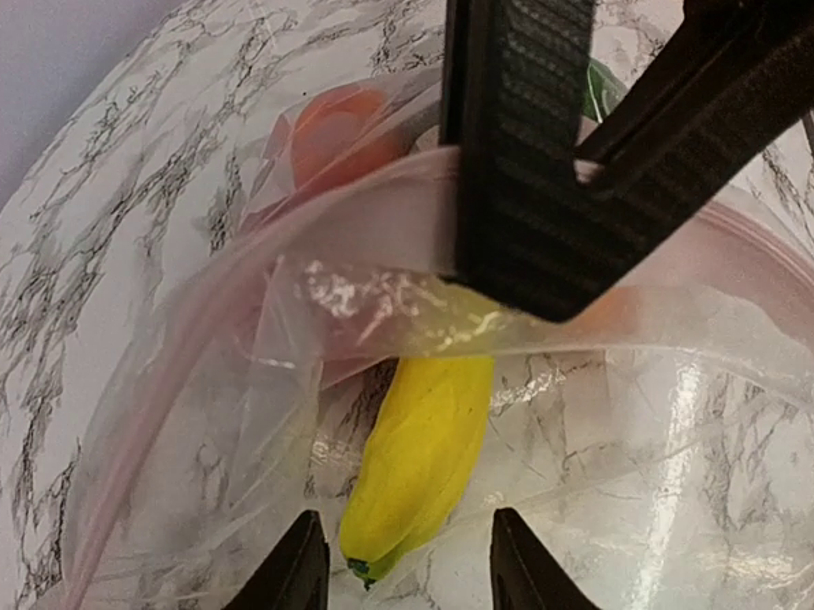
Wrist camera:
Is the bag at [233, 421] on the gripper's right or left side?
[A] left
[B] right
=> [A] left
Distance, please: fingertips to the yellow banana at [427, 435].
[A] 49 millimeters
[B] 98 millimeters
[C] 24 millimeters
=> [A] 49 millimeters
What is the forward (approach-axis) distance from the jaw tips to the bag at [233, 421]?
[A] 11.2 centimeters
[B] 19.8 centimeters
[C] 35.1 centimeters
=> [A] 11.2 centimeters
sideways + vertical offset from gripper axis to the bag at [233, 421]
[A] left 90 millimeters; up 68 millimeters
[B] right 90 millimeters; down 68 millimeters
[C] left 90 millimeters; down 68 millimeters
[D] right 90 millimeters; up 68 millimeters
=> [C] left 90 millimeters; down 68 millimeters
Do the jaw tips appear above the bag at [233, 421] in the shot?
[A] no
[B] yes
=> [A] no
